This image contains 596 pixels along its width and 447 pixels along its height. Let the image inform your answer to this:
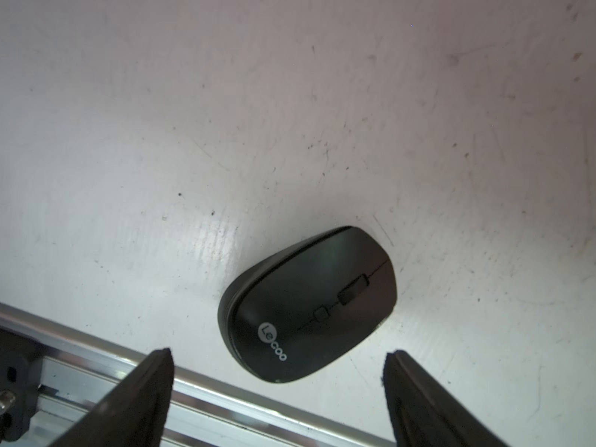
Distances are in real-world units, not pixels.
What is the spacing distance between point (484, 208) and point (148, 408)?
0.176 meters

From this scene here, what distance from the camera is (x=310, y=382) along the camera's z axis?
162mm

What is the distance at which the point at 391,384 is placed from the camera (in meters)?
0.092

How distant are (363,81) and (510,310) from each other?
0.490 feet

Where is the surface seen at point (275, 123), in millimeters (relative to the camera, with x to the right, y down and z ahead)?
(-13, -50, 133)

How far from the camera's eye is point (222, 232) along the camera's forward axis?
5.64 inches

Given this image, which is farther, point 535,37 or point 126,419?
point 535,37

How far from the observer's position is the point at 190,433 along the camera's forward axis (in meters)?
0.167

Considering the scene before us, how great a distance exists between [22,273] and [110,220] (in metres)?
0.069

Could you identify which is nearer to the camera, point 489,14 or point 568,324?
point 489,14

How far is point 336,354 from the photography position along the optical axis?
136 mm

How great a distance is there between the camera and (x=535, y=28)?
0.128 m

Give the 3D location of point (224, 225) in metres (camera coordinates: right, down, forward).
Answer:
(-0.043, 0.001, 0.143)

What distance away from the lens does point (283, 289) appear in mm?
129

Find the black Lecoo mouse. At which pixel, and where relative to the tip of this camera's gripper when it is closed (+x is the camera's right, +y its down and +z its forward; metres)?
(310, 306), offset (0.011, -0.011, 0.035)

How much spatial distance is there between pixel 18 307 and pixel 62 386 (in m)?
0.057

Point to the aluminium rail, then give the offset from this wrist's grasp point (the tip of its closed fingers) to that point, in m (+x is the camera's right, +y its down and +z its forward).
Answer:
(208,391), offset (-0.054, 0.053, 0.066)

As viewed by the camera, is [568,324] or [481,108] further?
[568,324]

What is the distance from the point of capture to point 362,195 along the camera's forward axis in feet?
0.462
